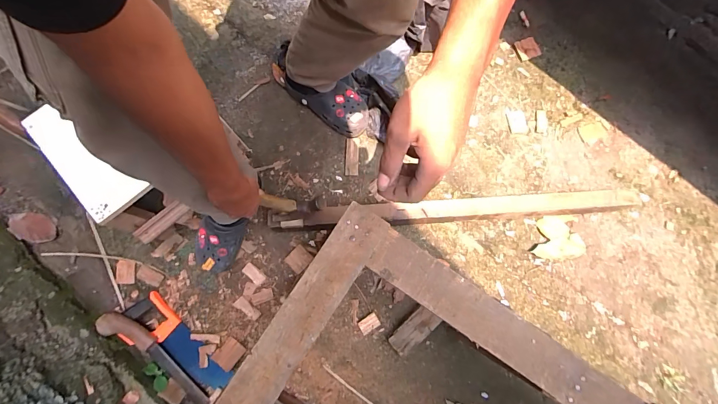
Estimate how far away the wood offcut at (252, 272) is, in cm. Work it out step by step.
Edges: (244, 266), (263, 283)
Physical span ~ 6.3 cm
Span in pixels = sqrt((263 - 244)**2 + (283 - 266)**2) = 25 px
Focal length ~ 340 px
Distance from the camera = focal length * physical span / span in pixels = 340 * 6.3 / 25 = 85.7 cm
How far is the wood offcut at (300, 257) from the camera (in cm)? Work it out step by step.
Edges: (307, 250), (290, 267)
Physical span ~ 6.1 cm
Span in pixels = sqrt((307 - 290)**2 + (267 - 250)**2) = 24 px
Distance from the camera = focal length * physical span / span in pixels = 340 * 6.1 / 24 = 86.4 cm
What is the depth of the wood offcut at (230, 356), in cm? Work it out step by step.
Edges: (238, 341), (219, 365)
Physical span ~ 7.2 cm
Span in pixels = sqrt((238 - 219)**2 + (365 - 341)**2) = 31 px
Distance from the camera = focal length * physical span / span in pixels = 340 * 7.2 / 31 = 79.0 cm
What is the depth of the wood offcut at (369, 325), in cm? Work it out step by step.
Edges: (360, 330), (378, 317)
Physical span ~ 5.3 cm
Span in pixels = sqrt((378 - 360)**2 + (330 - 317)**2) = 22 px
Distance from the camera = focal length * physical span / span in pixels = 340 * 5.3 / 22 = 81.9 cm
